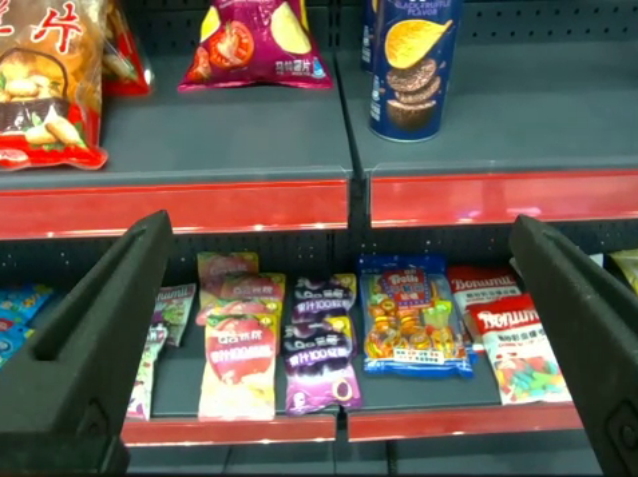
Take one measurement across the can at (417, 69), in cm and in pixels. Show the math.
Actual size ~ 6.3 cm
Edge pixels: (372, 67), (449, 72)
Apparent size = sqrt((449 - 372)**2 + (72 - 67)**2) = 77 px
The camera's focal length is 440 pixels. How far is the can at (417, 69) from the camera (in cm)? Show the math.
Depth = focal length * actual size / apparent size = 440 * 6.3 / 77 = 36.0 cm
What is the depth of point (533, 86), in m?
0.482
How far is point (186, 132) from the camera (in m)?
0.409
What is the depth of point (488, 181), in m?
0.349
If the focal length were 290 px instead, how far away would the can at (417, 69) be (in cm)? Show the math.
Depth = focal length * actual size / apparent size = 290 * 6.3 / 77 = 23.7 cm
